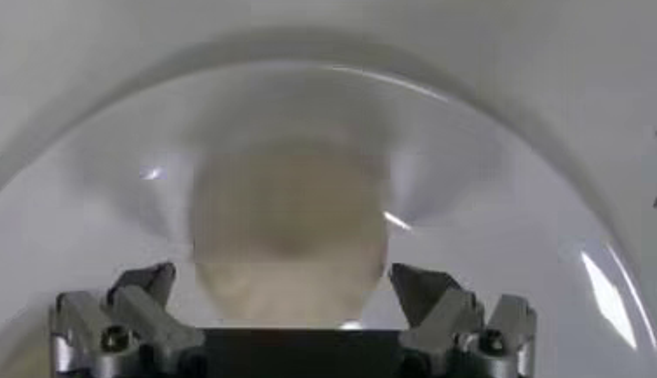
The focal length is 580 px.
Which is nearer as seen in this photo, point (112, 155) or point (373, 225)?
point (112, 155)

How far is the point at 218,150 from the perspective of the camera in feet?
0.789

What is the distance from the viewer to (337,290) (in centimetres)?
25.0

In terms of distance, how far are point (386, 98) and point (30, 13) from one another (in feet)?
0.543

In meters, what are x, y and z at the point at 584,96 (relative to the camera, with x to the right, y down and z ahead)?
(0.121, -0.045, 0.290)

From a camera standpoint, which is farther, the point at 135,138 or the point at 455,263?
the point at 455,263

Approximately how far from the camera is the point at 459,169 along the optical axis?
25.8 cm

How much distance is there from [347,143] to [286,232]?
46 millimetres

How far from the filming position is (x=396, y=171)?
257 mm

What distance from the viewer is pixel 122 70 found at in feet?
0.825

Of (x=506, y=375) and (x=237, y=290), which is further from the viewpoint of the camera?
(x=237, y=290)

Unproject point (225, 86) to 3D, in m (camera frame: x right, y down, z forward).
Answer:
(-0.043, -0.042, 0.233)

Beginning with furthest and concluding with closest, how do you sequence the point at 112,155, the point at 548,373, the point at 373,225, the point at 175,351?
the point at 548,373 → the point at 373,225 → the point at 112,155 → the point at 175,351

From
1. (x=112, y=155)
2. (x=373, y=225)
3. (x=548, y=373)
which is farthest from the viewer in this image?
(x=548, y=373)

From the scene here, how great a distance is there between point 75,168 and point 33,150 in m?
0.036

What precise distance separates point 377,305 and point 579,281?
88 millimetres

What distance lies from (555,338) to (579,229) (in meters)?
0.051

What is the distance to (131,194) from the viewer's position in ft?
0.770

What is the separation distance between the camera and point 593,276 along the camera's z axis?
0.874 feet

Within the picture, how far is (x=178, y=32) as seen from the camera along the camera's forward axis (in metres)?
0.256

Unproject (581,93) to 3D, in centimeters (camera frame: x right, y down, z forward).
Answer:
(12.0, -4.6, 29.0)

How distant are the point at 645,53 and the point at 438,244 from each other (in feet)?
0.467

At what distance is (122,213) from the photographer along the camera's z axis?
0.236 m
